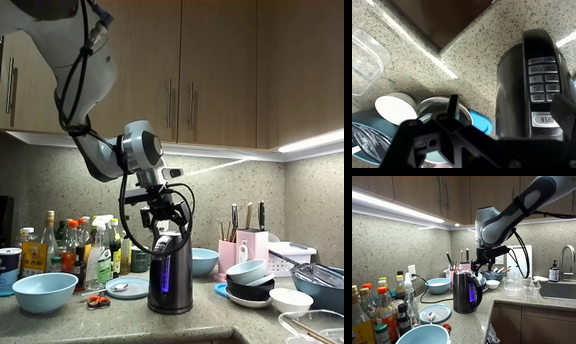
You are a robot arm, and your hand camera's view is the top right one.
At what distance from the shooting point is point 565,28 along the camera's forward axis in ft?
1.071

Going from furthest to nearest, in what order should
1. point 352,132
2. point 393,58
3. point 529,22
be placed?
point 352,132 → point 393,58 → point 529,22

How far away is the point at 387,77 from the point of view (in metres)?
0.522

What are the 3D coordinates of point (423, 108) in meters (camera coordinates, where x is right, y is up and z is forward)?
(-0.119, -0.072, 0.515)

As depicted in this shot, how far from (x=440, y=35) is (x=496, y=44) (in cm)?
19.6

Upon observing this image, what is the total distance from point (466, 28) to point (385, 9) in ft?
0.615

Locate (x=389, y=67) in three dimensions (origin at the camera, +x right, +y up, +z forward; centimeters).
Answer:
(-20.9, 4.6, 49.6)

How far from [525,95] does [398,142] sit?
15.0 centimetres

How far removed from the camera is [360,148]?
609 millimetres

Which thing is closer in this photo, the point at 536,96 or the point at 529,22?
the point at 536,96

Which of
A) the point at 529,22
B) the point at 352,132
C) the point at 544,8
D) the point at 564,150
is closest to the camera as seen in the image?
the point at 564,150

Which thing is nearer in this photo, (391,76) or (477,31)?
(477,31)

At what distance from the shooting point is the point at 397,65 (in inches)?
19.08

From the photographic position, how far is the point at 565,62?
0.339m

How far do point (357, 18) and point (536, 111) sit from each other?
447 millimetres

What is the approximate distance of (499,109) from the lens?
0.957 feet

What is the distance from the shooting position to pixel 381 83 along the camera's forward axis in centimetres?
54.5

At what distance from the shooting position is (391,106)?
508 mm

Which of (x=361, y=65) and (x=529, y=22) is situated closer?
(x=529, y=22)

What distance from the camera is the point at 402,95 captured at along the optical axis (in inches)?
19.94

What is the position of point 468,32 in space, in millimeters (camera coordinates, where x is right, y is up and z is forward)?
(11, 113, 378)

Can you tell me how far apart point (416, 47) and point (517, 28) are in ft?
0.804

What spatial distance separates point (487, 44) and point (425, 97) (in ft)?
0.876
